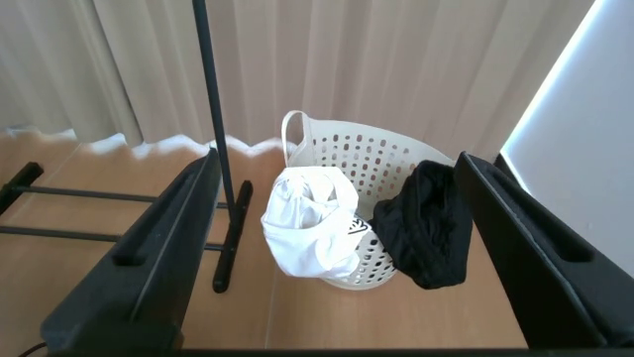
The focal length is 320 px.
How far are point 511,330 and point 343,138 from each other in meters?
0.69

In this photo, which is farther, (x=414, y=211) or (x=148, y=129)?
(x=148, y=129)

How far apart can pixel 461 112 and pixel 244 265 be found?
92.1 cm

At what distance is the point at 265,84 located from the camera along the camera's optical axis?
1.12 m

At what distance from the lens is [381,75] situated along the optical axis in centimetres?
108.3

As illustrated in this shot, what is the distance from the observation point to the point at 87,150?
1227mm

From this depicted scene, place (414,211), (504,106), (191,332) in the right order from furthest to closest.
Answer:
(504,106), (191,332), (414,211)

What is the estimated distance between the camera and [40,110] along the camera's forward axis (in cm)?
118.6

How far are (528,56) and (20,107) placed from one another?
1804 mm

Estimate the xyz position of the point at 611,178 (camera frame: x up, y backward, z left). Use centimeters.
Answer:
(0.1, -81.1, -75.4)

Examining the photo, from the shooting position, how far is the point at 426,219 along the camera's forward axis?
0.64m

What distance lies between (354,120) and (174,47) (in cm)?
64.6

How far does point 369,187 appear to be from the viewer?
1.05 m

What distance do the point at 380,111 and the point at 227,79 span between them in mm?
560

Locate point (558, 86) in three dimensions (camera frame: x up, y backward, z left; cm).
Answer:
(29.2, -100.4, -76.4)

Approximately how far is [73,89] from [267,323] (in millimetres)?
1028

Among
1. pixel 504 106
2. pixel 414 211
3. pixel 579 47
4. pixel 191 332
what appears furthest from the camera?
pixel 504 106

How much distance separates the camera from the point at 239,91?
3.651 ft

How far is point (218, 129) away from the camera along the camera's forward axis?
2.417ft

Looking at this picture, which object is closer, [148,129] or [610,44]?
[610,44]

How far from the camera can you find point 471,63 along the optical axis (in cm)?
103.9

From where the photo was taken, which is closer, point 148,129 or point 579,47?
point 579,47

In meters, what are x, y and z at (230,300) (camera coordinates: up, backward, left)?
(-0.324, -0.853, 0.228)
